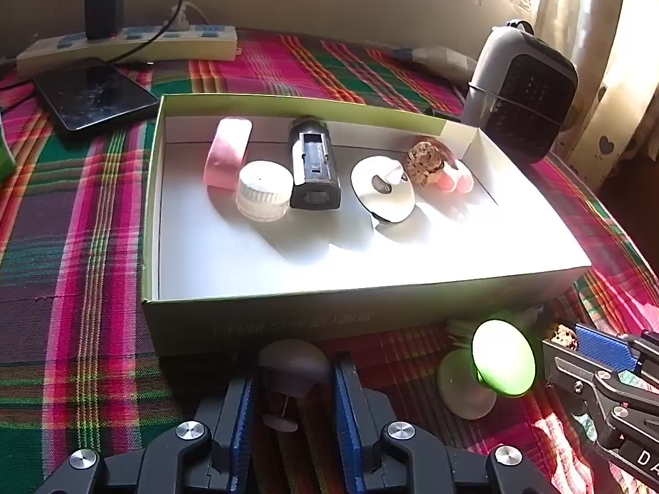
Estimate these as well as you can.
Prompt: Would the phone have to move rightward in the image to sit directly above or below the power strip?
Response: yes

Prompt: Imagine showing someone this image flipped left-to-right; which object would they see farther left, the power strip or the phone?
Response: the power strip

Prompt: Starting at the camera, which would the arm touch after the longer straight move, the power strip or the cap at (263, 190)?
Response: the power strip

